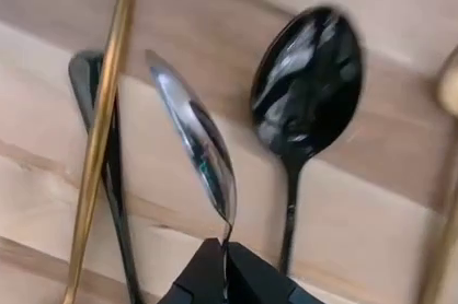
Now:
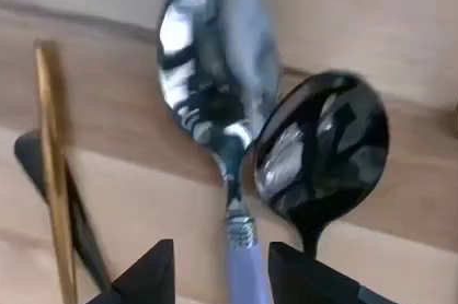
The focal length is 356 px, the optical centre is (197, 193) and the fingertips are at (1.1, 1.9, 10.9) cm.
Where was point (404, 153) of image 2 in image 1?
[391, 109]
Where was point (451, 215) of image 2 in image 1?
[422, 171]
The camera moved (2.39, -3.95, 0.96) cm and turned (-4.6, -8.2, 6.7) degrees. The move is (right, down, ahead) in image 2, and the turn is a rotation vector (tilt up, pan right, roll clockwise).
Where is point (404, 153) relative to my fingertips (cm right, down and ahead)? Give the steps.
In image 1: (391, 109)
Lens distortion: small
With the camera's turn undone = (391, 109) rotated by (4.6, 8.2, -6.7) degrees = (455, 40)
Disparity in y = 40 − 153 = -113 px
Pixels from centre = 40 − 193 = -153 px
Depth = (focal length × move down − pixels from centre × move ahead) / disparity = (356 × (-3.95) − (-153) × 0.96) / (-113) = (-1406.2 − (-146.88)) / (-113) = -1259.32 / (-113) = 11.1 cm
Right of the camera = (x − centre x) × depth / focal length = (404 − 197) × 11.1 / 356 = 6.5 cm
Down from the camera = (y − centre y) × depth / focal length = (153 − 193) × 11.1 / 356 = -1.2 cm
From the fingertips = (right, down, depth) − fingertips = (6.5, -1.2, 11.1) − (1.1, 1.9, 10.9) = (5.4, -3.1, 0.2) cm
Between the fingers? no
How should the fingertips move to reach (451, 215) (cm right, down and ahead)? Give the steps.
In image 1: (422, 171)
Lens distortion: small
With the camera's turn undone = (422, 171) rotated by (4.6, 8.2, -6.7) degrees = (498, 105)
Disparity in y = 105 − 215 = -110 px
Pixels from centre = 105 − 193 = -88 px
Depth = (focal length × move down − pixels from centre × move ahead) / disparity = (356 × (-3.95) − (-88) × 0.96) / (-110) = (-1406.2 − (-84.48)) / (-110) = -1321.72 / (-110) = 12.0 cm
Right of the camera ≈ 8.7 cm
Down from the camera ≈ 0.8 cm
From the fingertips = (right, down, depth) − fingertips = (8.7, 0.8, 12.0) − (1.1, 1.9, 10.9) = (7.6, -1.1, 1.1) cm
Between the fingers? no
